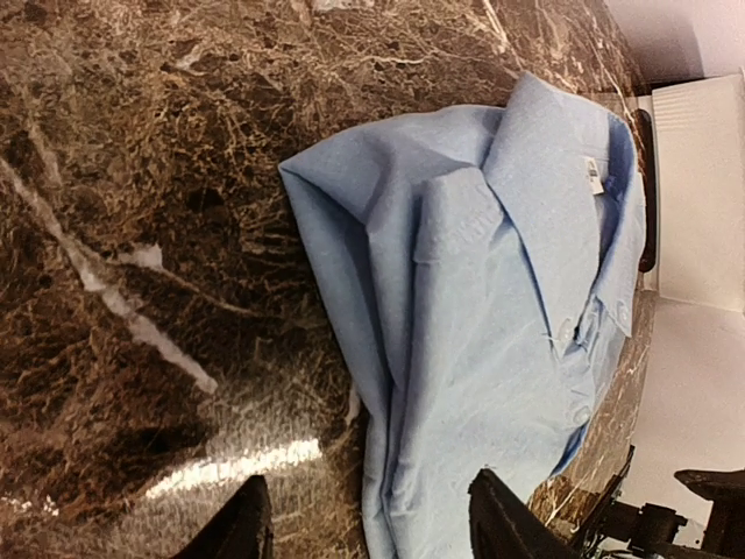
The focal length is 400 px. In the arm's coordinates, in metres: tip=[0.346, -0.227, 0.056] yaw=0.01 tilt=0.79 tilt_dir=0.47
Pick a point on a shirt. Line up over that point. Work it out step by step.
Shirt: at (474, 268)
Spot straight below the gripper: (288, 438)
Error right in the picture ~ 0.033 m
Error up in the picture ~ 0.056 m
Picture right, in the arm's axes = (cos(yaw), sin(yaw)) = (cos(0.01), sin(0.01)) = (1.000, 0.010)
Picture up, in the arm's axes = (-sin(yaw), cos(yaw)) = (-0.010, 1.000)
Move = error right * picture right + error up * picture up = 0.033 * (1.000, 0.010) + 0.056 * (-0.010, 1.000) = (0.032, 0.056) m
New position = tip + move = (0.346, -0.227) + (0.032, 0.056) = (0.378, -0.171) m
Distance to move = sqrt(0.032**2 + 0.056**2) = 0.064 m
Lined up already (within 0.02 m)? 0.064 >= 0.02, so no
